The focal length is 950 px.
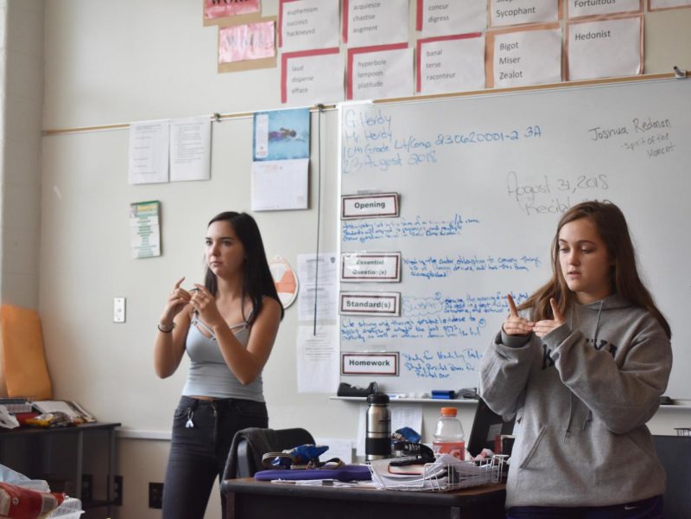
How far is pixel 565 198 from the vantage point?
146 inches

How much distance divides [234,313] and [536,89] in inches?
62.4

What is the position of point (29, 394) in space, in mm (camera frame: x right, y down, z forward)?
(-1476, 632, 4468)

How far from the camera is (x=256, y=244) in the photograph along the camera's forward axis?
3087mm

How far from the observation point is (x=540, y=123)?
3772mm

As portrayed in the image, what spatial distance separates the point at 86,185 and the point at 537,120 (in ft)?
7.29

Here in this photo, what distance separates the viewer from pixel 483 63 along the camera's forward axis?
3.90 metres

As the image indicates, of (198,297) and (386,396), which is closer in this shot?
(386,396)

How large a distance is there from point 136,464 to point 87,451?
286mm

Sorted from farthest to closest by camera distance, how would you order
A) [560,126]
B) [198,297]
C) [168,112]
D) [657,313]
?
[168,112] > [560,126] > [198,297] > [657,313]

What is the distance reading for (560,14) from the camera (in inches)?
149

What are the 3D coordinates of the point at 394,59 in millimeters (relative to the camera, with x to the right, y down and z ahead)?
(208, -854, 4052)

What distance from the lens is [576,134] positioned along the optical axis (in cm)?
371

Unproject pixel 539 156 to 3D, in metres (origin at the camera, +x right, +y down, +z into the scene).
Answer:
(0.77, -0.41, 3.77)

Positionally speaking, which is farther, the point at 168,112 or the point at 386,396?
the point at 168,112

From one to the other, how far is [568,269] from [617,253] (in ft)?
0.37

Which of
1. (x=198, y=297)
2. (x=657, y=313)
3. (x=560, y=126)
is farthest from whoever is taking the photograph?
(x=560, y=126)

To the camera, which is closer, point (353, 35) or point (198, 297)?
point (198, 297)

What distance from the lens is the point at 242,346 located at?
9.52ft

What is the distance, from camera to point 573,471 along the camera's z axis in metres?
1.89

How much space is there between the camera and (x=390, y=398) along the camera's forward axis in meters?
3.85

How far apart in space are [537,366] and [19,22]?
3.59m

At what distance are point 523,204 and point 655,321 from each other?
1.81m
